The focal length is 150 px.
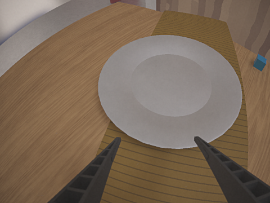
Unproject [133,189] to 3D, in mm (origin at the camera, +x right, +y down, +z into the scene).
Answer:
(-4, 109, 164)

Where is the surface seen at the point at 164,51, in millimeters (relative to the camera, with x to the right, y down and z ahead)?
(59, -103, 292)

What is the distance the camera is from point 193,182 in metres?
0.159

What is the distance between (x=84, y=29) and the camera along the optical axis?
1.318 ft

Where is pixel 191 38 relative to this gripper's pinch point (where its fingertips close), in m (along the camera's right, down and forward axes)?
(0.116, -0.194, 0.188)

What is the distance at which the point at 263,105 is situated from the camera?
0.203 metres

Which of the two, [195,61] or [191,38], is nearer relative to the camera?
[195,61]

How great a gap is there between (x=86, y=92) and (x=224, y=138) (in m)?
0.239

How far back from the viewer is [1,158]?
7.70 inches

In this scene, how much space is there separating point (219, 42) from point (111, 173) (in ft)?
1.209

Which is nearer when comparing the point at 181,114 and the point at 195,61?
the point at 181,114

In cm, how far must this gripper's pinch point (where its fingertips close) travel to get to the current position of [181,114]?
8.8

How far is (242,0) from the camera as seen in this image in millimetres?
375

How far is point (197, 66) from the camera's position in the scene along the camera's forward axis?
0.263 m

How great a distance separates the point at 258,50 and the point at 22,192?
0.858 m

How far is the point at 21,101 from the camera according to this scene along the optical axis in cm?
26.9

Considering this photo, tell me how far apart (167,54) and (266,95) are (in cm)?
22.5

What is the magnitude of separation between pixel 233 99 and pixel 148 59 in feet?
0.568

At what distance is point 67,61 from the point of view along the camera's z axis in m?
0.321

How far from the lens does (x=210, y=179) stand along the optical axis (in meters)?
0.157

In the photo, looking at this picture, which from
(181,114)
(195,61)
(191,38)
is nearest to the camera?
(181,114)

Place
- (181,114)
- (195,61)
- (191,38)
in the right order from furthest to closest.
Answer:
(191,38)
(195,61)
(181,114)

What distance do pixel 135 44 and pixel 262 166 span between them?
12.72 inches

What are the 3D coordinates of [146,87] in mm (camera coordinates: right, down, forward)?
(19, -23, 245)
